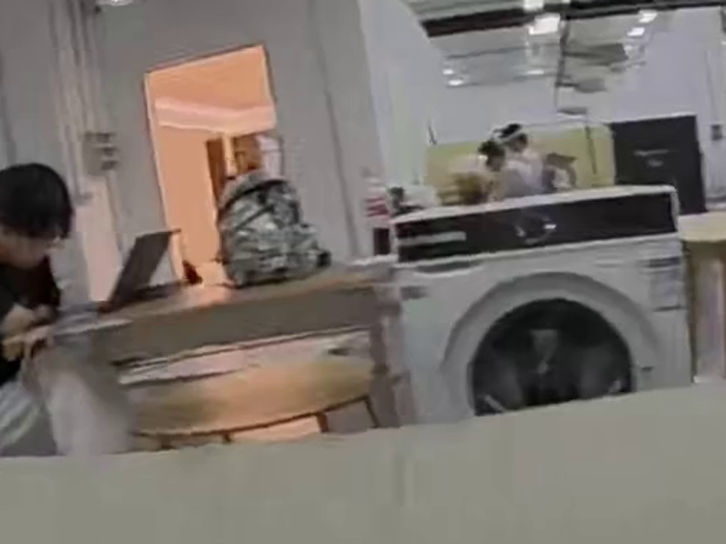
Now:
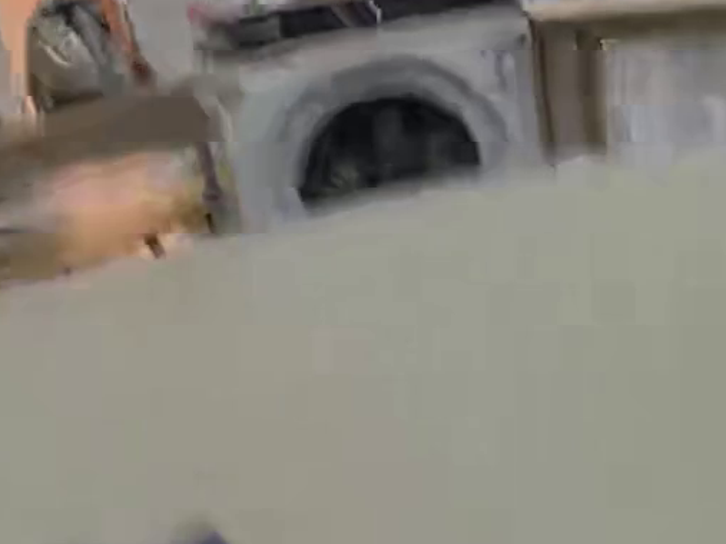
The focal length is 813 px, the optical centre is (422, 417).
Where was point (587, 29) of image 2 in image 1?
out of view
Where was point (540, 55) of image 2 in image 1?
[690, 275]
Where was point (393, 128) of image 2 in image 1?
[551, 331]
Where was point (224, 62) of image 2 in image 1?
[403, 261]
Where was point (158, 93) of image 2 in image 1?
[340, 282]
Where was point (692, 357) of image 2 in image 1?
out of view
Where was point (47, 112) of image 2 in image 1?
[238, 287]
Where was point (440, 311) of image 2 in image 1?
[636, 512]
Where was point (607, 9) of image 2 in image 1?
out of view
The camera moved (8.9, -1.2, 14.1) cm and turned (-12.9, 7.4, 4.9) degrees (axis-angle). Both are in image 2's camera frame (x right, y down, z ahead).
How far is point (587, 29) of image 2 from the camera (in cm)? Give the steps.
Same point in image 1: out of view, so can't triangulate
Estimated depth: about 137.0 cm
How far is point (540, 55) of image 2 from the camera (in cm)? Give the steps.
Same point in image 1: (690, 275)
Lens distortion: too large to triangulate
Estimated depth: about 141.2 cm
